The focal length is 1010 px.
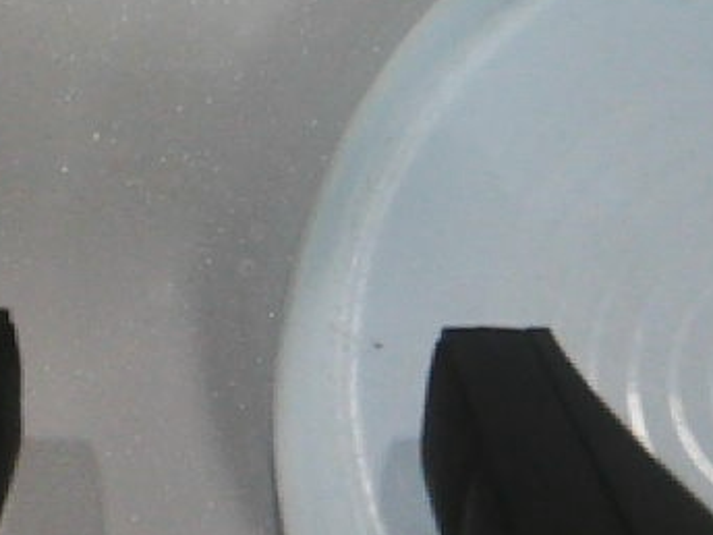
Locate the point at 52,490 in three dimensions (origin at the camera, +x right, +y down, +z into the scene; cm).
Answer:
(-5.3, 3.9, 17.8)

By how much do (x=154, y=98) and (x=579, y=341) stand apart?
0.086m

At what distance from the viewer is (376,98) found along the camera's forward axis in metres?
0.178

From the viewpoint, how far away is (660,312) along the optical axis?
189mm

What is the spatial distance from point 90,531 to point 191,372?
0.033m

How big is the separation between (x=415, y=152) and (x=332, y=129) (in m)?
0.015

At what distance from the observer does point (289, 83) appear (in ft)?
0.575

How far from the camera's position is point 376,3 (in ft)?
0.576

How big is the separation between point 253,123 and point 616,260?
68 millimetres

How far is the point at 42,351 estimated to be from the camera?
0.574ft

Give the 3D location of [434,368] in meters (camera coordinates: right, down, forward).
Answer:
(0.008, 0.011, 0.116)

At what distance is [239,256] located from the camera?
6.99 inches

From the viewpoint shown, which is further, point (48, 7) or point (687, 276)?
point (687, 276)

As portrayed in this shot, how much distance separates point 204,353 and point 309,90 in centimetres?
5.0

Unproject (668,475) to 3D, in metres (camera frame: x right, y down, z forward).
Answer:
(0.026, 0.017, 0.093)

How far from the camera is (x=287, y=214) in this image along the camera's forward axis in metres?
0.178

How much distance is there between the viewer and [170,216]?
17.5cm

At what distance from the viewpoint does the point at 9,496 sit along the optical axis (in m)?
0.177

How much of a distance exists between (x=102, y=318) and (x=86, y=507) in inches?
1.30
